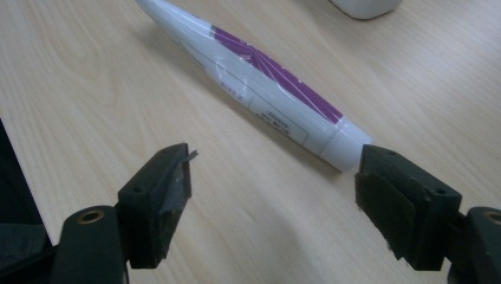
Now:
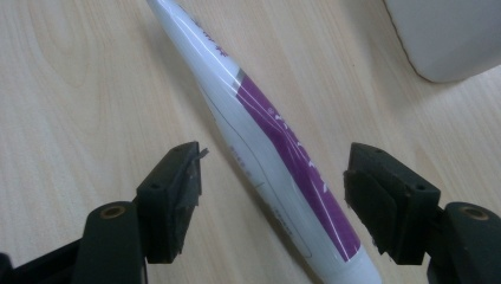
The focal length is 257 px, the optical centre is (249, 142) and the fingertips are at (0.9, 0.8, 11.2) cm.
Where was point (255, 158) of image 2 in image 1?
[240, 82]
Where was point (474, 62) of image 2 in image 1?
out of view
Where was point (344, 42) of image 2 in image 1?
[288, 11]
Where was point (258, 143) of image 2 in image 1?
[238, 68]
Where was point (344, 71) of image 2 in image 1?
[294, 28]
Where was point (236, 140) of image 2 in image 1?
[223, 74]
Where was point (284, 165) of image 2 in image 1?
[265, 75]
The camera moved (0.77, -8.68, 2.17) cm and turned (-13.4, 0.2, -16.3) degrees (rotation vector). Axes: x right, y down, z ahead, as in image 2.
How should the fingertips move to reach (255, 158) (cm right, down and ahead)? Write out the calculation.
Match in image 1: (240, 82)
Lens distortion: small
With the camera's turn undone = (240, 82) rotated by (13.4, -0.2, 16.3) degrees = (266, 14)
Parallax in y = 14 - 158 = -144 px
Pixels from centre = 14 - 142 = -128 px
Depth = (focal length * move down - pixels from centre * move ahead) / parallax = (257 * (-8.68) - (-128) * 2.17) / (-144) = (-2230.76 - (-277.76)) / (-144) = -1953 / (-144) = 13.6 cm
Right of the camera = (x - centre x) * depth / focal length = (255 - 249) * 13.6 / 257 = 0.3 cm
Down from the camera = (y - centre y) * depth / focal length = (158 - 142) * 13.6 / 257 = 0.8 cm
From the fingertips = (right, down, depth) - fingertips = (0.3, 0.8, 13.6) - (0.9, 0.8, 11.2) = (-0.6, 0.0, 2.4) cm
Between the fingers? no
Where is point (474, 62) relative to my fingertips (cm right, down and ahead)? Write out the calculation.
Match in image 1: out of view, so can't triangulate
Depth by eye ~ 15.9 cm
Right of the camera ~ 14.1 cm
Down from the camera ~ -5.0 cm
From the fingertips = (right, down, depth) - fingertips = (14.1, -5.0, 15.9) - (0.9, 0.8, 11.2) = (13.2, -5.8, 4.7) cm
Between the fingers? no
